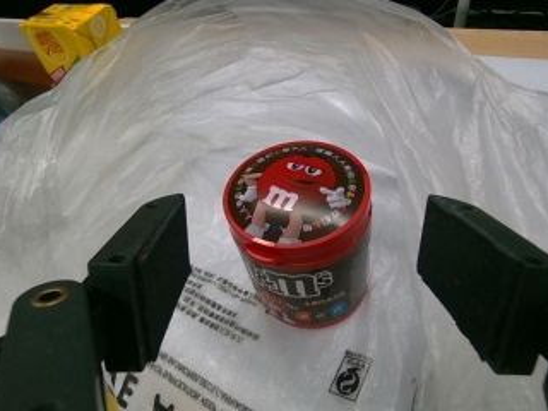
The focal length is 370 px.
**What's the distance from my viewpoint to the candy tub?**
approx. 14.6 cm

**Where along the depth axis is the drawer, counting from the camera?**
not in frame

